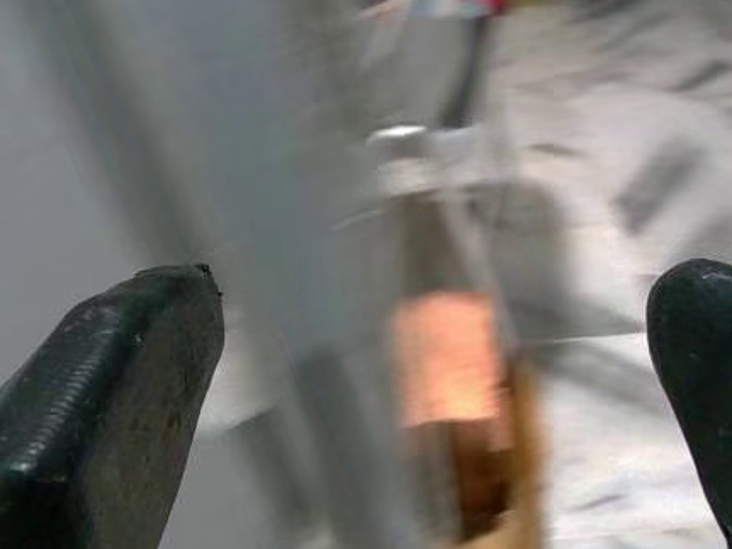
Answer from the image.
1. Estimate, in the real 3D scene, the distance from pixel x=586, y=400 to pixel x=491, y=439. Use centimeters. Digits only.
26.5
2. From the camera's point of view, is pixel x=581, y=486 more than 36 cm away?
Yes
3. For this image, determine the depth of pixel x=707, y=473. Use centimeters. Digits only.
8.9
